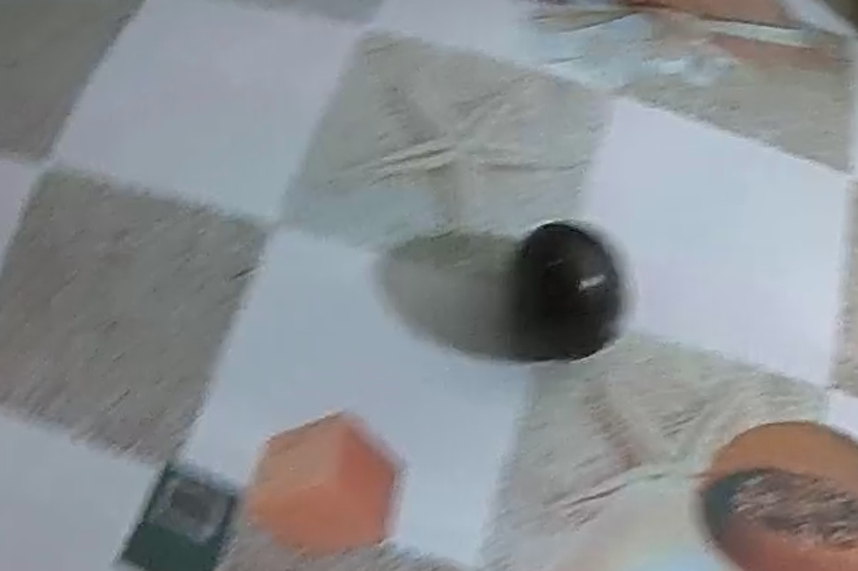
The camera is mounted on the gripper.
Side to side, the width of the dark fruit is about 0.9in.
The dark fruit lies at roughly 6.4in from the camera.
